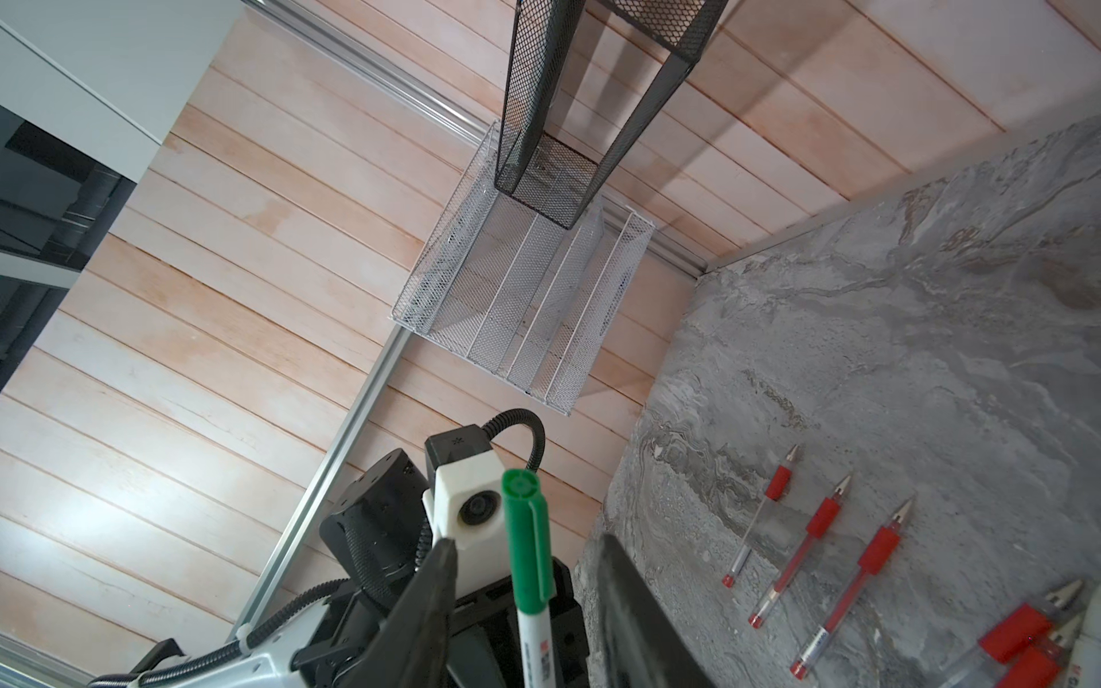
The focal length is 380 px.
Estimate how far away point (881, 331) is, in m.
0.33
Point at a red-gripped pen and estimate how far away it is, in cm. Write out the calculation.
Location: (823, 517)
Edges: (751, 624), (851, 476)
Size in the image = √((851 - 751)² + (624 - 476)²) = 179 px
Real size ≈ 13.7 cm
Distance = focal length × real size / size in the image = 380 × 13.7 / 179 = 29.1 cm
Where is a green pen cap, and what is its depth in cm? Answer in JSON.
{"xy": [533, 598], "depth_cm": 10.0}
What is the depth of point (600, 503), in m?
0.71
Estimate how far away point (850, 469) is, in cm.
30.1
